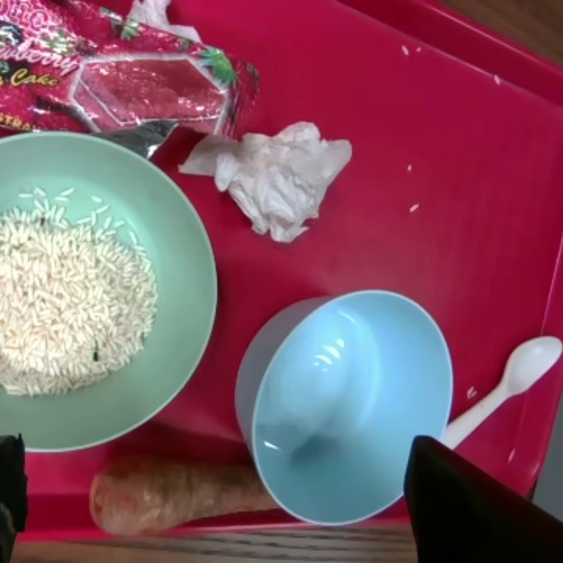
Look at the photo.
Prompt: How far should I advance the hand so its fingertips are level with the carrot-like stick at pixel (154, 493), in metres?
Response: about 0.089 metres

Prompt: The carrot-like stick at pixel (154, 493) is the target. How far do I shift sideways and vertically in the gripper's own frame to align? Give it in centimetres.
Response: left by 2.9 centimetres, then down by 10.9 centimetres

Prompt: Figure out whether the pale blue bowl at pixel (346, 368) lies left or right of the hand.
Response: right

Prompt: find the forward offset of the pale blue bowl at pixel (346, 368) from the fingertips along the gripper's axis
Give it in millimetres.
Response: about 172 millimetres

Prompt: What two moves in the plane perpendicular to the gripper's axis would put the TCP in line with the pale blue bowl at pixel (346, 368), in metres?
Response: right by 0.074 metres, then down by 0.102 metres

